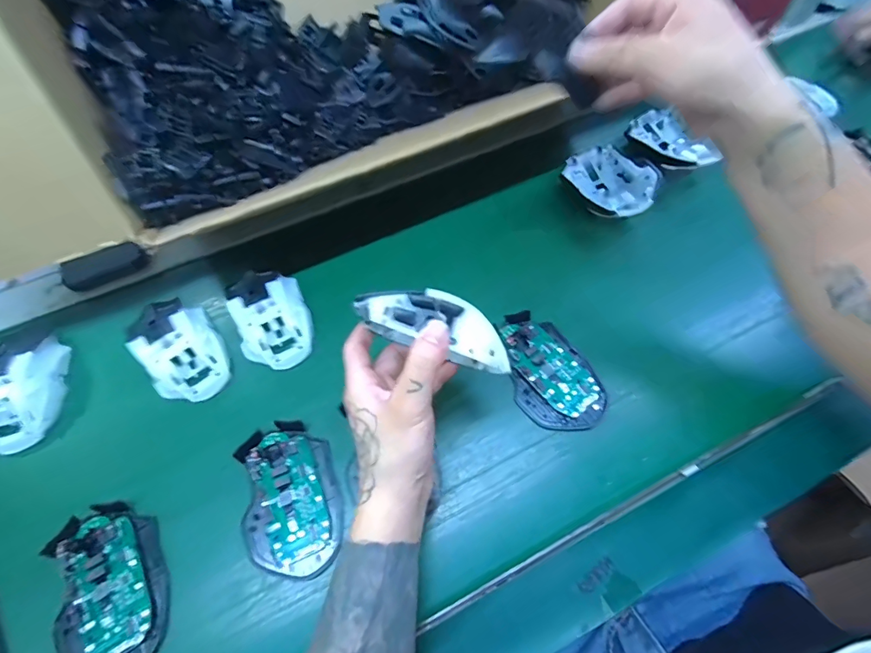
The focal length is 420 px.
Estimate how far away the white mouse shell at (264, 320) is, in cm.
39.5
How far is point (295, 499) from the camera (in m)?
0.328
